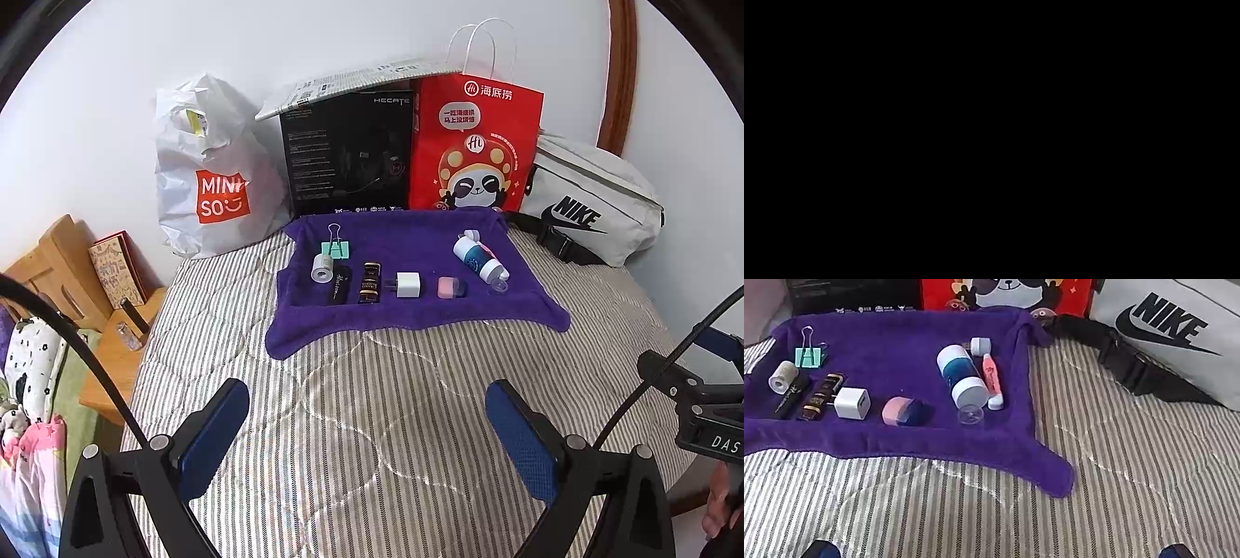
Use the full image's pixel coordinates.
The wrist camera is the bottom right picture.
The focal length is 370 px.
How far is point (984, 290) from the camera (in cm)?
45.4
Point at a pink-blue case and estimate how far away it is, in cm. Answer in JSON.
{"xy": [904, 412], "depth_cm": 35.3}
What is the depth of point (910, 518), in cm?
30.5
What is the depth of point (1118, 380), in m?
0.428
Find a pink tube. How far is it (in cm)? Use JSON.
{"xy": [992, 378], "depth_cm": 40.0}
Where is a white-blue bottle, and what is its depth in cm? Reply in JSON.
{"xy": [961, 376], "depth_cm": 37.1}
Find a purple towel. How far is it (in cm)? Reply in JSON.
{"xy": [884, 440], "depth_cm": 32.5}
